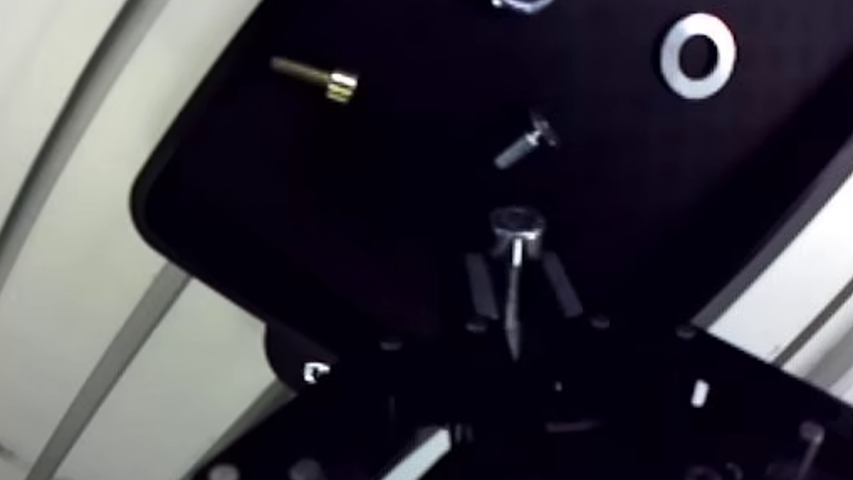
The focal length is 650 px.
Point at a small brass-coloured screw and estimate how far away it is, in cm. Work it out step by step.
Position in the image: (316, 76)
Edge pixels: (276, 71), (353, 90)
Size in pixels = sqrt((353 - 276)^2 + (90 - 71)^2) = 79 px
Real size: about 1.9 cm
Depth = focal length * real size / size in pixels = 650 * 1.9 / 79 = 15.6 cm
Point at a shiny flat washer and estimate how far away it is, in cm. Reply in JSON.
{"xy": [696, 54], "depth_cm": 15.9}
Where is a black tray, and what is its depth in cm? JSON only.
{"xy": [360, 217], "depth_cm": 17.4}
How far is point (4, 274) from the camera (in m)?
0.18
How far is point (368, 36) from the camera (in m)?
0.15
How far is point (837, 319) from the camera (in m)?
0.21
